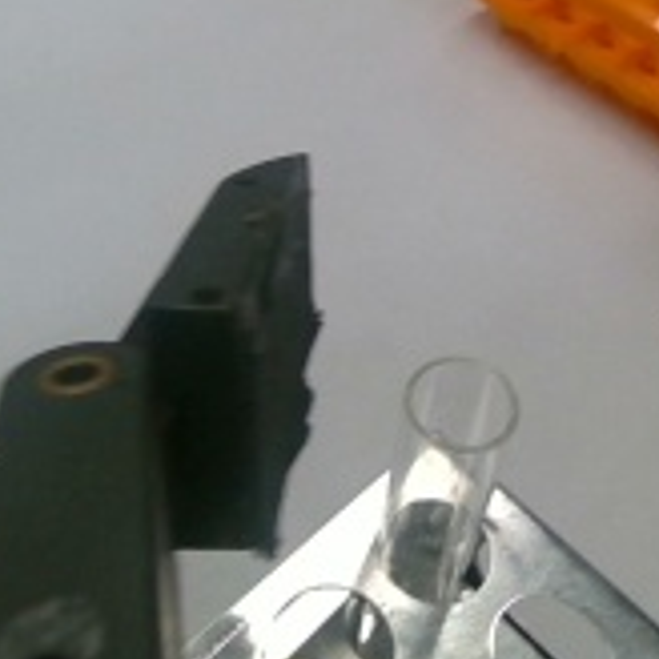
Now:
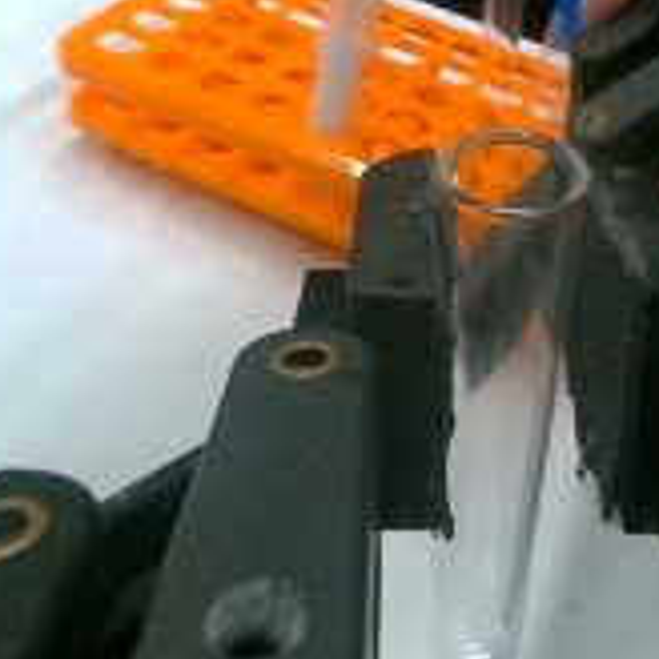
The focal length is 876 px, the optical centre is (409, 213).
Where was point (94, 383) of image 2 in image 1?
[490, 208]
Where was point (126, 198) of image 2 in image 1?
[514, 72]
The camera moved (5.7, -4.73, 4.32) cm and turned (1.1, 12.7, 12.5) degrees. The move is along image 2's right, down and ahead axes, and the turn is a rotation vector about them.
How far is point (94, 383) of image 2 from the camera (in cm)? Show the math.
In image 1: (490, 208)
Lens distortion: small
Corrected for the turn = (490, 208) rotated by (-1.1, -12.7, -12.5) degrees = (295, 229)
Disparity in x = 295 - 94 = 201 px
Pixels from centre = 295 - 409 = -114 px
Depth = (focal length × move right - pixels from centre × move ahead) / disparity = (876 × 5.7 - (-114) × 4.32) / 201 = (4993.2 - (-492.48)) / 201 = 5485.68 / 201 = 27.3 cm
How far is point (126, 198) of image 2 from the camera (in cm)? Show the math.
In image 1: (514, 72)
Lens distortion: small
Corrected for the turn = (514, 72) rotated by (-1.1, -12.7, -12.5) degrees = (289, 91)
Disparity in x = 289 - 126 = 163 px
Pixels from centre = 289 - 409 = -120 px
Depth = (focal length × move right - pixels from centre × move ahead) / disparity = (876 × 5.7 - (-120) × 4.32) / 163 = (4993.2 - (-518.4)) / 163 = 5511.6 / 163 = 33.8 cm
